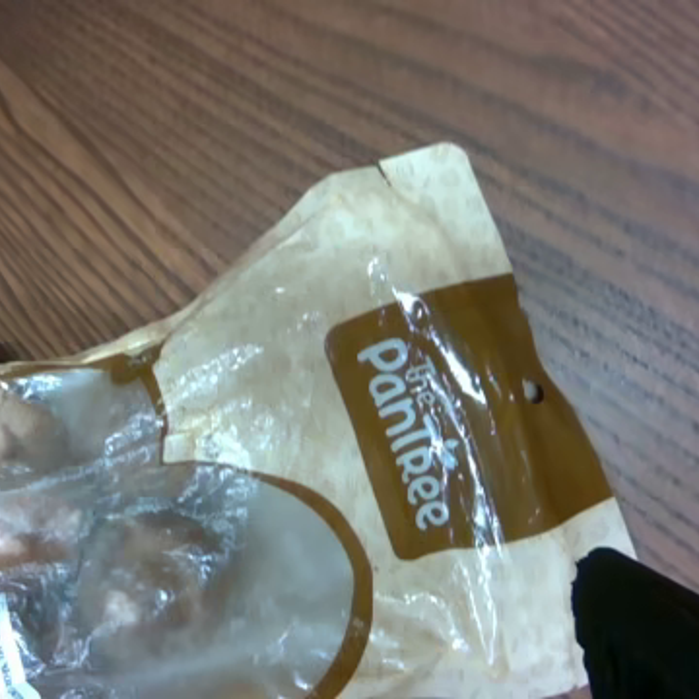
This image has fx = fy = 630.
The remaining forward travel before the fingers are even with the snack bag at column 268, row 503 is 62 millimeters.
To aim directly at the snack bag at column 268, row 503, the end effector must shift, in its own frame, down.
